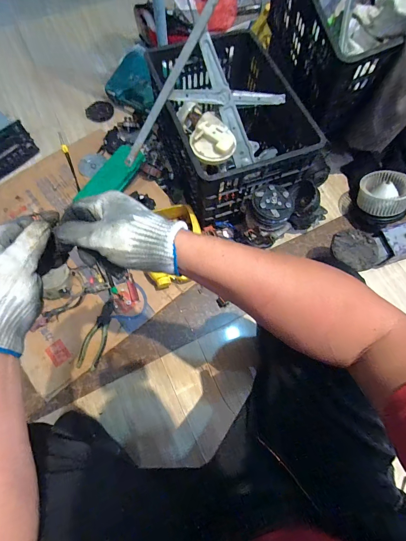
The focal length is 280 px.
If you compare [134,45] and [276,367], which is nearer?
[276,367]

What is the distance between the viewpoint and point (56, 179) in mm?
983

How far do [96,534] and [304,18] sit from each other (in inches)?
44.10

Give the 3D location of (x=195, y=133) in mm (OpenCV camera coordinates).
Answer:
(-19, -359, 744)

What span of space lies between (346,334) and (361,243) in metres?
0.606

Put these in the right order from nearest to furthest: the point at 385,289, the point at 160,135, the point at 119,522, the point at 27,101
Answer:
1. the point at 119,522
2. the point at 385,289
3. the point at 160,135
4. the point at 27,101

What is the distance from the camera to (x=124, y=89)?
1059mm

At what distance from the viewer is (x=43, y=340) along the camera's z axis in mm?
784

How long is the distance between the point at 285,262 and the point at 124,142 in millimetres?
954

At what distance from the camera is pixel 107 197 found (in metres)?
0.293

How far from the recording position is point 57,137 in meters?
1.063

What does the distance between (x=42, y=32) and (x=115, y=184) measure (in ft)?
3.221

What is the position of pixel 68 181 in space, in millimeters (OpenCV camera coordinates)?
(-463, -307, 981)

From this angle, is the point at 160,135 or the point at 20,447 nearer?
the point at 20,447

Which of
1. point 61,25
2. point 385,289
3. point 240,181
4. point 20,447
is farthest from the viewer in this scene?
point 61,25

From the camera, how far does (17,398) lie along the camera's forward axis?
0.886ft

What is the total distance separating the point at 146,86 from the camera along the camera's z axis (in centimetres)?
103.1

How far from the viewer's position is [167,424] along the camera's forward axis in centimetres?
74.2

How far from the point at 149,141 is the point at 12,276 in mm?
901

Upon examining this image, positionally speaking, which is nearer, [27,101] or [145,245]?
[145,245]

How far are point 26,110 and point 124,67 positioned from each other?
0.429 meters

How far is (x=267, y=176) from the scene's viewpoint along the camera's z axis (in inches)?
29.71

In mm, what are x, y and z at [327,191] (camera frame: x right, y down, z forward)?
(442, -282, 1011)
